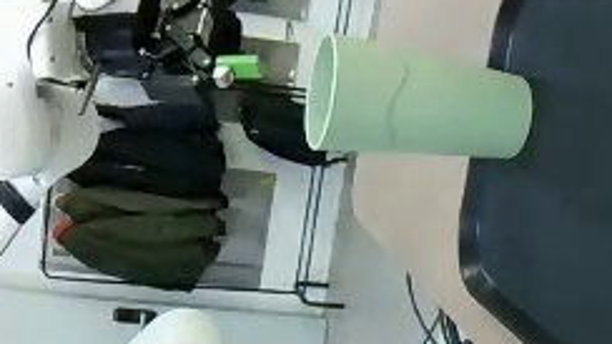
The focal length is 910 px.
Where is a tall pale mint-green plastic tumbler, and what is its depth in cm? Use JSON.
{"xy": [377, 99], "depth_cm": 62.7}
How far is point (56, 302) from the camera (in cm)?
416.6
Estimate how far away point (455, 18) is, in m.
0.863
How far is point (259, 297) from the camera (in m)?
4.491
